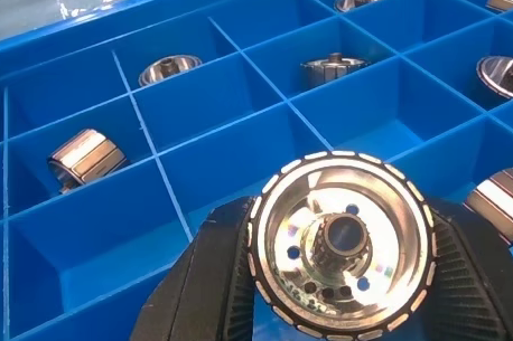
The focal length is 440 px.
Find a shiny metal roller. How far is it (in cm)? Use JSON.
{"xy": [341, 240], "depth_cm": 7.8}
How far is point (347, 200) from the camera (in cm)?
8.5
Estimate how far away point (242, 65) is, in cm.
21.6
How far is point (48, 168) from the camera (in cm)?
19.8
